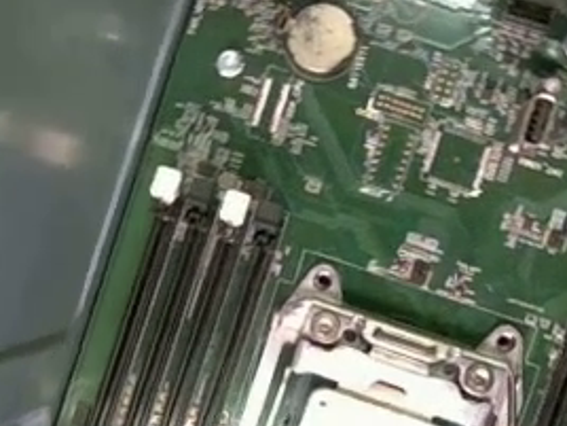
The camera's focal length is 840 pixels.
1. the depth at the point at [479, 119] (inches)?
10 in.
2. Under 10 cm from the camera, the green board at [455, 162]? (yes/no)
No.
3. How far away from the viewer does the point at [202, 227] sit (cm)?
24 cm.
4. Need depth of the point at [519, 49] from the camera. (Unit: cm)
25 cm.
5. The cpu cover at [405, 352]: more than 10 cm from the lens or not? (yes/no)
Yes.
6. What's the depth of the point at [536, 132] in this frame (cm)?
23 cm.
